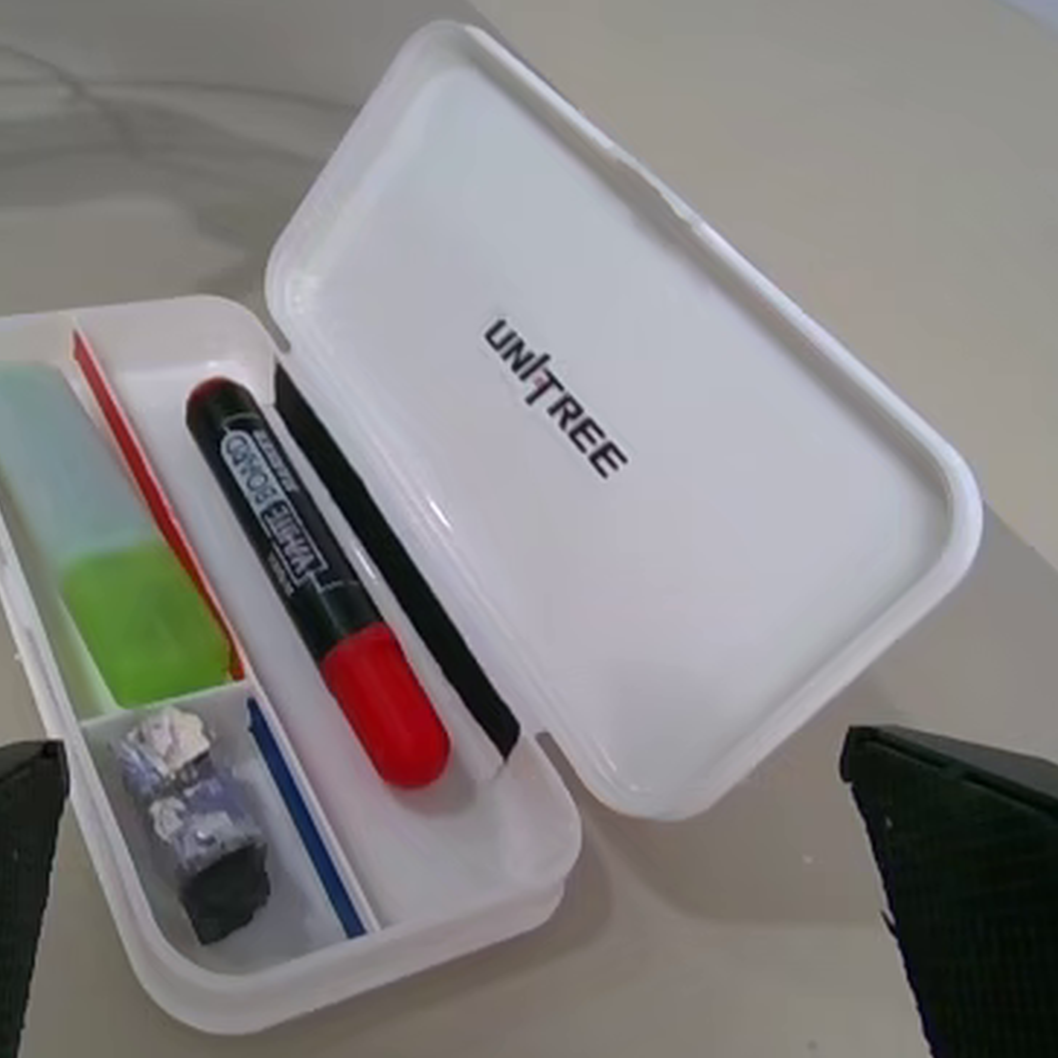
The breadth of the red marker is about 1.7 cm.
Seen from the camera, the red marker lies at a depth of 24.4 cm.
